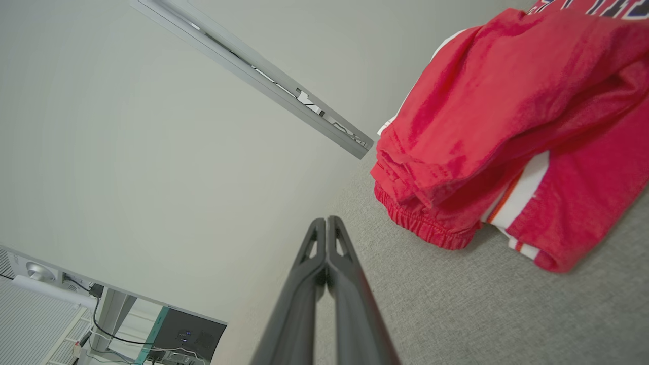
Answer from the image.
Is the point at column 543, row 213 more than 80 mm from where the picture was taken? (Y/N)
Y
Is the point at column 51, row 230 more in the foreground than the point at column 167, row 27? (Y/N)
N
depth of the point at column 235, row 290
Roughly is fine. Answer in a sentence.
The camera sees the point at column 235, row 290 at a depth of 1007 mm.
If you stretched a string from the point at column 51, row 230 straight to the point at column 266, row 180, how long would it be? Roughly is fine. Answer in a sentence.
The straight-line distance between the point at column 51, row 230 and the point at column 266, row 180 is 792 mm.
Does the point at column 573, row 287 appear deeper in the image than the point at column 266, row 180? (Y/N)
N
